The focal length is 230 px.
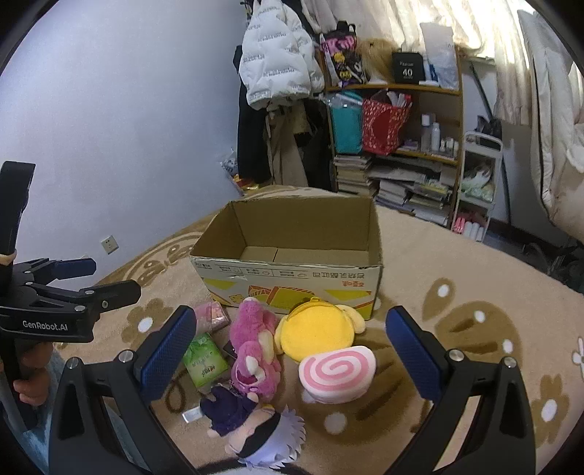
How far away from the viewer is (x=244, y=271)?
0.269m

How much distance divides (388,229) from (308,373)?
0.357 m

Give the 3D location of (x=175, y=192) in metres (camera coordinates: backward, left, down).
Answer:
(-1.207, 0.692, -0.301)

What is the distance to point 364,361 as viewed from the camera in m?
0.201

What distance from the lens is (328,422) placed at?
193 mm

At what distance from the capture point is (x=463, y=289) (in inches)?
11.25

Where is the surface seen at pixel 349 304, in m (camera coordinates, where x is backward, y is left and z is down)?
(-0.275, -0.074, 0.080)

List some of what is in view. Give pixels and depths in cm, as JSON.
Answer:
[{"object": "green tissue pack", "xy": [203, 358], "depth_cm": 24.9}, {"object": "pink packet", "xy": [211, 316], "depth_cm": 31.3}, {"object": "bookshelf", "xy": [402, 128], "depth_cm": 85.2}, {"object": "pink plush bear", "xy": [254, 350], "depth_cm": 21.5}, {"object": "open cardboard box", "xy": [288, 288], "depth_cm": 27.4}, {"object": "pink swirl roll cushion", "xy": [337, 373], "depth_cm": 19.8}]

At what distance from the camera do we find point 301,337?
9.71 inches

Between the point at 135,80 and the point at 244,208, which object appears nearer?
the point at 244,208

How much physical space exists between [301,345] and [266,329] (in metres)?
0.045

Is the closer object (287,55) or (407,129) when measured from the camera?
(287,55)

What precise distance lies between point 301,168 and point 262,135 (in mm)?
296

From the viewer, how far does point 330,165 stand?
122.7cm

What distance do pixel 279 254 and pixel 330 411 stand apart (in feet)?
0.930

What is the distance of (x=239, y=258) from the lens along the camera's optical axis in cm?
42.6

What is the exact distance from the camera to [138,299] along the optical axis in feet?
0.473

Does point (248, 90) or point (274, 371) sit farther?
point (248, 90)
